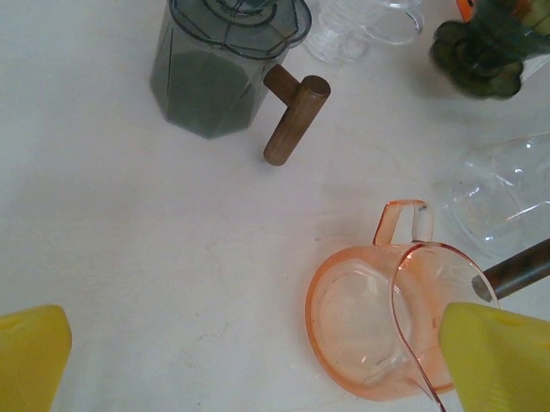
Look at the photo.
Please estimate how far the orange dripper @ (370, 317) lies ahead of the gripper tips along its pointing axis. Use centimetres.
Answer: 14.0cm.
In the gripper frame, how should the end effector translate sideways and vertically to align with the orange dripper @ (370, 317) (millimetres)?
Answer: 91mm right / 140mm down.
